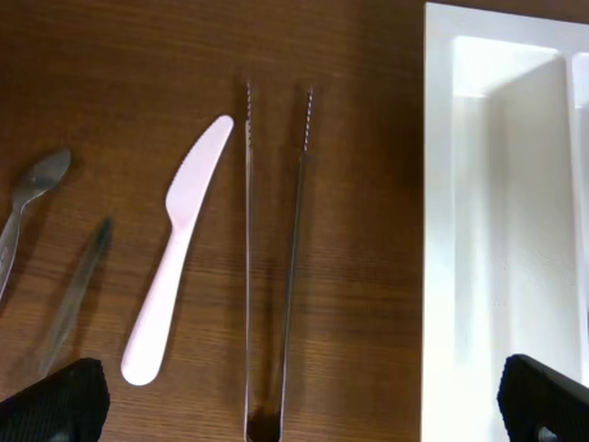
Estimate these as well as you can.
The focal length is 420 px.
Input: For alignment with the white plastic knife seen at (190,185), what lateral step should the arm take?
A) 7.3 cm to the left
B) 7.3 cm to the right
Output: A
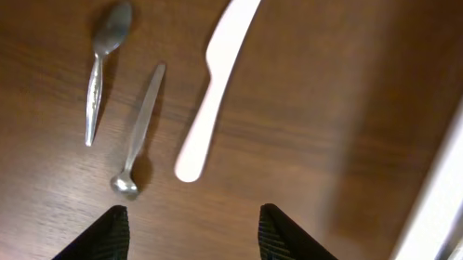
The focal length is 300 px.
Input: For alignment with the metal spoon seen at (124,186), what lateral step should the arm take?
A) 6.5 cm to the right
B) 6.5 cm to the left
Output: B
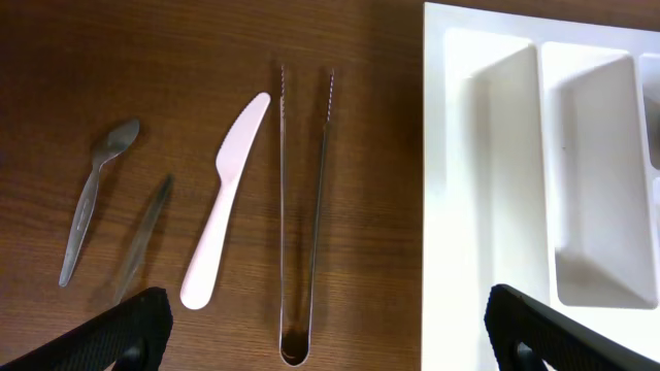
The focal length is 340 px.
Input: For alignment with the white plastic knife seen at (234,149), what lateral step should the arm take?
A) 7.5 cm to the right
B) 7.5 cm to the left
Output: B
